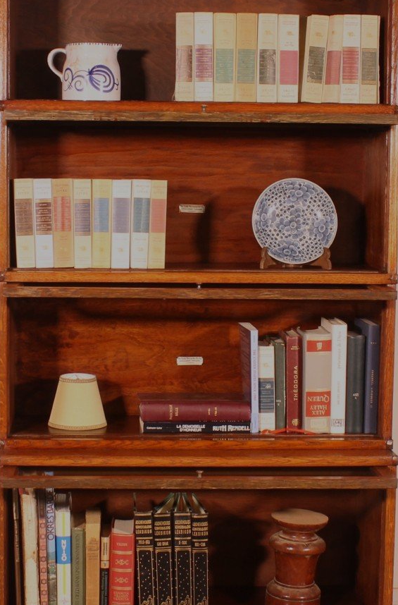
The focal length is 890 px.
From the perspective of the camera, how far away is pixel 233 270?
7.60ft

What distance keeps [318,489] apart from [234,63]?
1.27 metres

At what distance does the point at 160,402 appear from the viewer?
2.41 metres

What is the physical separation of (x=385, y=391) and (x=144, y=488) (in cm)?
68

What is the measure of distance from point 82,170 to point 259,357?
2.43 ft

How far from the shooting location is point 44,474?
2.27 metres

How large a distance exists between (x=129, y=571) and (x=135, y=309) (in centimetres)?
74

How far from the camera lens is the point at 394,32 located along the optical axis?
2.29 metres

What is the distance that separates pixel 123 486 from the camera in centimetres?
226

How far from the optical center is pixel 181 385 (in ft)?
8.72

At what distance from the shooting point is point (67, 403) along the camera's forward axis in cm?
241

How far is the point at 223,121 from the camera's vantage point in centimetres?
227

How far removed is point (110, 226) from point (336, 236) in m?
0.69

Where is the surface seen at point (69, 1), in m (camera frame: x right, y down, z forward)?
(-0.36, -0.85, 2.52)

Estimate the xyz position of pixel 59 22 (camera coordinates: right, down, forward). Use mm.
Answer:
(-392, -785, 2527)

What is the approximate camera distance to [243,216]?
2.61m

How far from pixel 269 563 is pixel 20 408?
888 mm

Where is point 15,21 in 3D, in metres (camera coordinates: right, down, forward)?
(-0.49, -0.75, 2.42)
